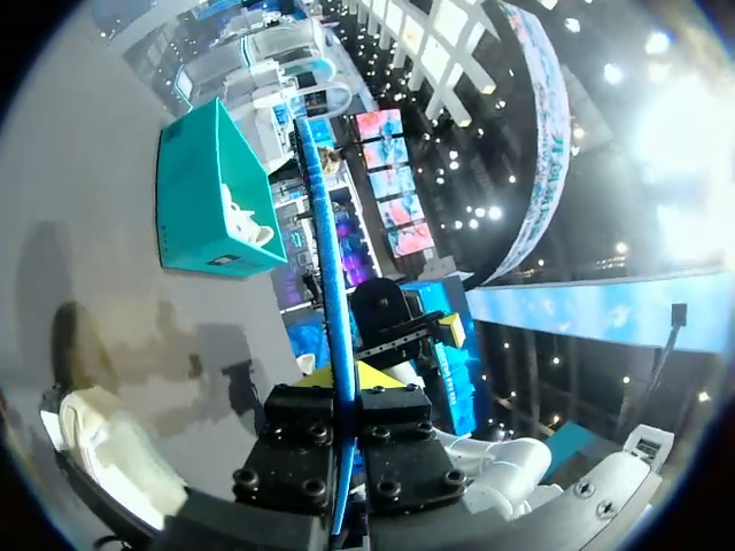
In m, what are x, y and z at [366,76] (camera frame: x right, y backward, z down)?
(0.188, -5.108, -5.543)

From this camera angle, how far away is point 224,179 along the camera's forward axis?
591 mm

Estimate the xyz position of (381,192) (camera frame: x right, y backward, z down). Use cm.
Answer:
(57.5, -619.8, -220.0)

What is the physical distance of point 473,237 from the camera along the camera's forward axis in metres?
5.17

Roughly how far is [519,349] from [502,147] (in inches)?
169.03

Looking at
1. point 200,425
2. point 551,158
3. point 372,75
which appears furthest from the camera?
point 372,75

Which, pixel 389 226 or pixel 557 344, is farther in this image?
pixel 389 226

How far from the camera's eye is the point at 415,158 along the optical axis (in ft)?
20.28

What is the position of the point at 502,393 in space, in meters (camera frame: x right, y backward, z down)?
(3.874, -5.226, 3.220)

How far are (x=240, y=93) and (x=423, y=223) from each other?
18.003ft

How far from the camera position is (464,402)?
280.4cm

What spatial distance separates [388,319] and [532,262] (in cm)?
493.0

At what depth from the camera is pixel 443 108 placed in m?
4.44

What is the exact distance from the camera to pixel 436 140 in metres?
5.21

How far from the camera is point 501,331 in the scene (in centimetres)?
500.3

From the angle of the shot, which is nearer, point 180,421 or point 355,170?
point 180,421

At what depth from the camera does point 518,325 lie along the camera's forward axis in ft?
13.76

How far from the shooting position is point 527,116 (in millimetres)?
2627

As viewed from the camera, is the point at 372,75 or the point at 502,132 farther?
the point at 372,75

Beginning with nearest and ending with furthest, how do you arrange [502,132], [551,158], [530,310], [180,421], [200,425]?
[180,421] < [200,425] < [551,158] < [502,132] < [530,310]

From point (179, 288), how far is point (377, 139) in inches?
267.97

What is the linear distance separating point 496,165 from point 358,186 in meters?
3.54

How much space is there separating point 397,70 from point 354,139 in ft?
7.87
